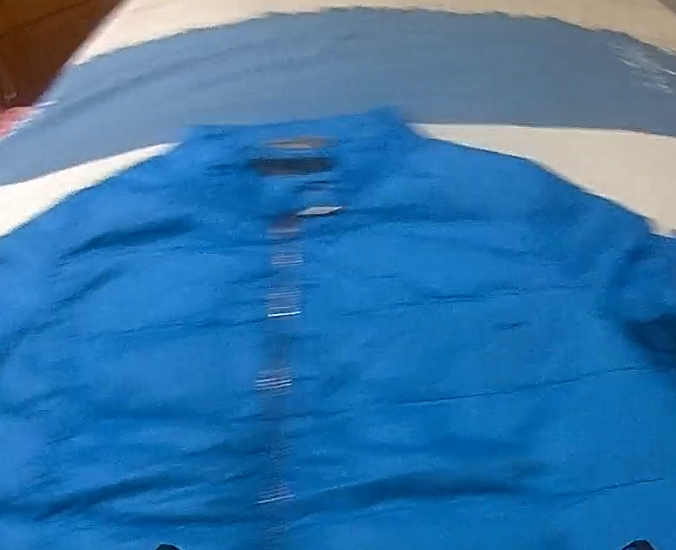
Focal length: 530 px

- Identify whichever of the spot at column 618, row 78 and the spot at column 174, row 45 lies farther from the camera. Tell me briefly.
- The spot at column 174, row 45, it's more distant.
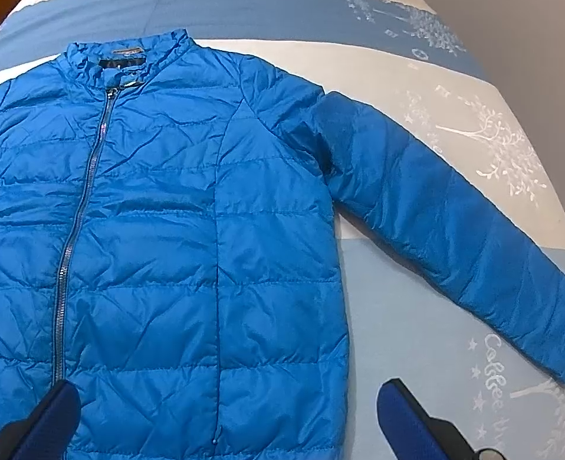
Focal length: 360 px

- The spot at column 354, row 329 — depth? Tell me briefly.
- The spot at column 354, row 329 sits about 11.5 inches away.
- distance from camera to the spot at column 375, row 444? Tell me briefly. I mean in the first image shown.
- The depth is 9.1 inches.
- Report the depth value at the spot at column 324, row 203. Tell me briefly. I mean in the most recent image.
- About 12.9 inches.
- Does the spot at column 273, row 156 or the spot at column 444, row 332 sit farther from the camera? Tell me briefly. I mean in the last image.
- The farther one is the spot at column 273, row 156.
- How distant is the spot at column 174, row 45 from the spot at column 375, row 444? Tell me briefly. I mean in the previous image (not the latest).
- Roughly 22.7 inches.
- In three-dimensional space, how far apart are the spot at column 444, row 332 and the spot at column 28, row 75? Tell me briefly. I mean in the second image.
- roughly 23.3 inches
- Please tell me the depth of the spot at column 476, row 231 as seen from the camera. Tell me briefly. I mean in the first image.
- 12.9 inches or so.
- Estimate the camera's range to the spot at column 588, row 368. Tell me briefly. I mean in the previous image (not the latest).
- Roughly 9.9 inches from the viewpoint.
